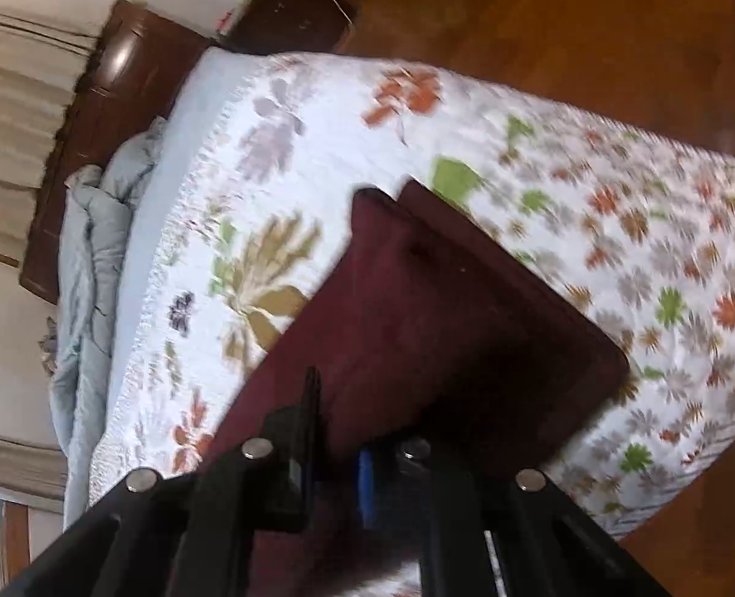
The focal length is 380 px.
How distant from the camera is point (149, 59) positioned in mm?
1310

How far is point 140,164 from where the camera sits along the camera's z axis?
4.169 feet

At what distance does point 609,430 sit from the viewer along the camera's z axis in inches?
4.33

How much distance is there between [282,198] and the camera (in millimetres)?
310

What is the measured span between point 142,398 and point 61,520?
1.67 meters

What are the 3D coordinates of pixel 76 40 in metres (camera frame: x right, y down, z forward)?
(-1.370, -1.250, 1.051)

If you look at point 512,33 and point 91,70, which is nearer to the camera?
point 512,33

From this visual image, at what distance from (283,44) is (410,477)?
1.83 m

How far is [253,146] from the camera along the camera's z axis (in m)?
0.40

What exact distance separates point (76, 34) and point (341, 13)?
133.6 centimetres

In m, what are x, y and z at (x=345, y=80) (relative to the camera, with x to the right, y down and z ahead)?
(-0.016, -0.189, 0.285)

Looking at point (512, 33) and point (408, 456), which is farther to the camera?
point (512, 33)

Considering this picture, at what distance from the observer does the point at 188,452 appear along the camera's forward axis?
35.6 cm

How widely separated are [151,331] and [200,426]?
0.33 meters

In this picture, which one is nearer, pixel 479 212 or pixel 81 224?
pixel 479 212

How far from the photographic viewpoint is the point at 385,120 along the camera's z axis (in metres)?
0.23

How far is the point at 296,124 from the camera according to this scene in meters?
0.33
